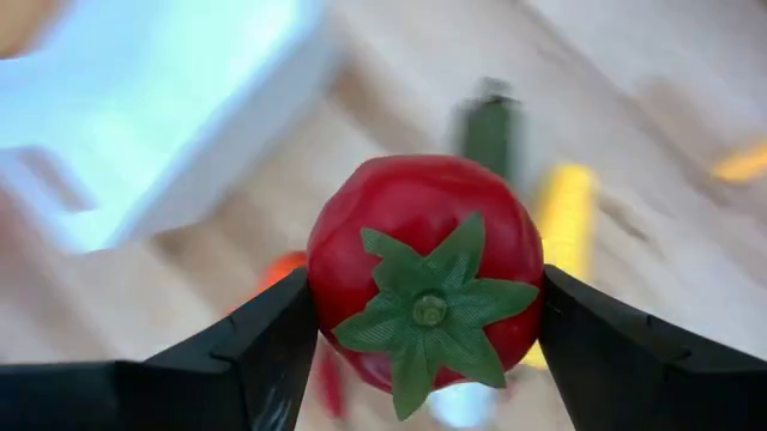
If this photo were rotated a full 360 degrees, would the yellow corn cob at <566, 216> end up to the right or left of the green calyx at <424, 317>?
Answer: right
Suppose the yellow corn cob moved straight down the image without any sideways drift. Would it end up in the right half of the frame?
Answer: yes
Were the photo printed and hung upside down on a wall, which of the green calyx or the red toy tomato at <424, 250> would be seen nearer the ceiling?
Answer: the green calyx
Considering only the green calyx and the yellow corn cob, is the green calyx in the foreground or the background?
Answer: the foreground
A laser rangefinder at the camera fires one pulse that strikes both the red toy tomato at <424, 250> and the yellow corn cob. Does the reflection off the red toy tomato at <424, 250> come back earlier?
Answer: yes
